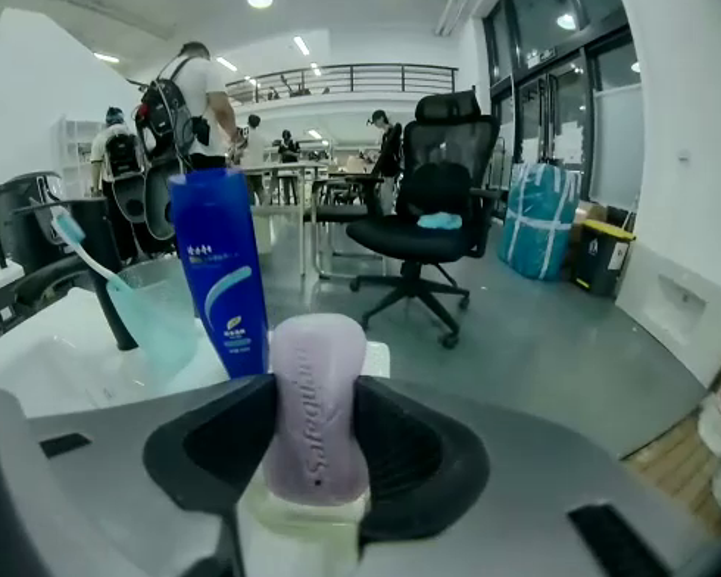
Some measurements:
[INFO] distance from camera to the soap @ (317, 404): 0.091 m.
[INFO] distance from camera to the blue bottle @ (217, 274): 0.133 m.
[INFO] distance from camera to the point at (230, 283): 0.141 m.
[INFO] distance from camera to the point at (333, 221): 1.241 m.
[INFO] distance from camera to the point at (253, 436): 0.079 m.
